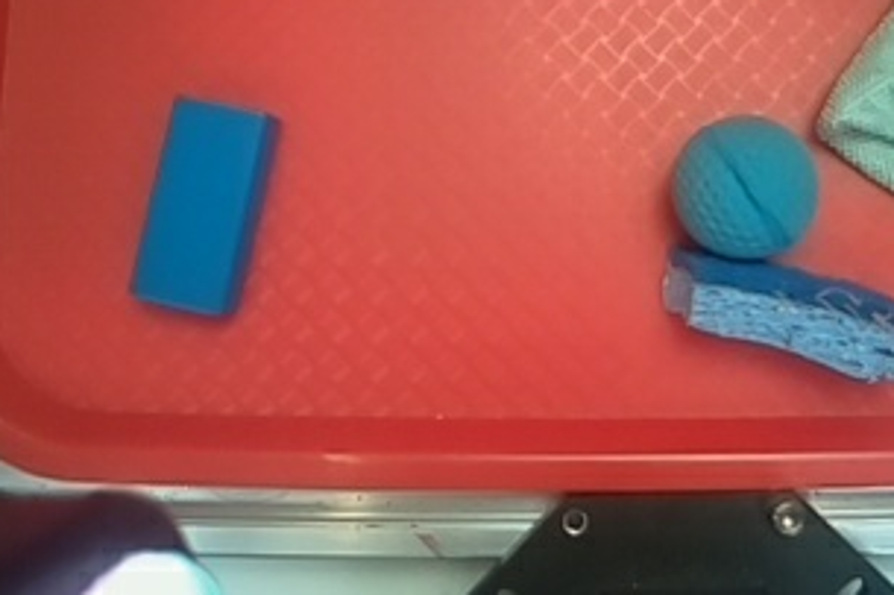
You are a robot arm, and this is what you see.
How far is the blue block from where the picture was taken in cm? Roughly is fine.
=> Estimated at 28 cm.
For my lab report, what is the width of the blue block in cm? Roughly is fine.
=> Something like 3 cm.
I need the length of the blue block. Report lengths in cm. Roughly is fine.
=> I make the blue block about 6 cm.
